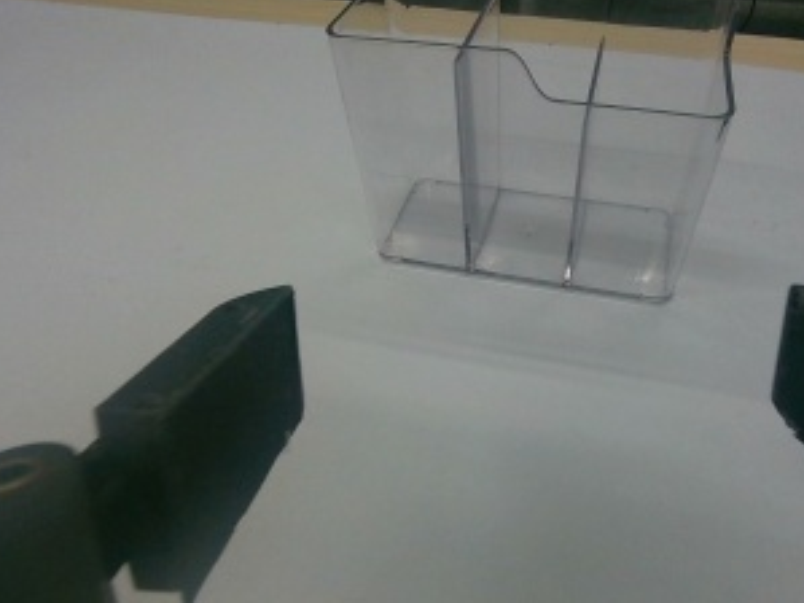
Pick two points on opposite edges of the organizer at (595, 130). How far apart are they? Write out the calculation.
Physical size ≈ 12.4 cm
Opposite edges: (350, 122), (720, 145)
Size in the image = √((720 - 350)² + (145 - 122)²) = 371 px
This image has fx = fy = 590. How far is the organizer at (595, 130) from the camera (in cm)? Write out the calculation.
Distance = focal length · physical size / size in the image = 590 · 12.4 / 371 = 19.7 cm
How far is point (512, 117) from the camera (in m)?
0.190
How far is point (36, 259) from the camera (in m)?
0.262
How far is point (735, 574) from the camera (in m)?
0.171
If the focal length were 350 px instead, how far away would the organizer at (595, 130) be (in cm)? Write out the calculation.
Distance = focal length · physical size / size in the image = 350 · 12.4 / 371 = 11.7 cm
